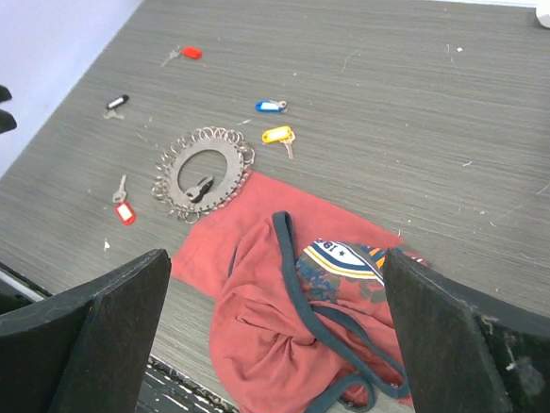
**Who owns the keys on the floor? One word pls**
Unknown

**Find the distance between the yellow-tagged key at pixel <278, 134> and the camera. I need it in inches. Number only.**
22.6

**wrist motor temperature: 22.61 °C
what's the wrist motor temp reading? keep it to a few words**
22.61 °C

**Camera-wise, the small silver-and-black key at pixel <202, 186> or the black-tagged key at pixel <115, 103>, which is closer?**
small silver-and-black key

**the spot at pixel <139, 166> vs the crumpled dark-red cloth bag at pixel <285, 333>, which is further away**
spot at pixel <139, 166>

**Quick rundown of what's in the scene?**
A crumpled red cloth item with dark straps and a printed patch lies on a grey wood-grain surface. Beside it is a flat grey ring with small metal loops around its edge, and keys with coloured tags are scattered around. Two dark gripper fingers show at the bottom of the frame.

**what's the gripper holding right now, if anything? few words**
nothing, fingers are open

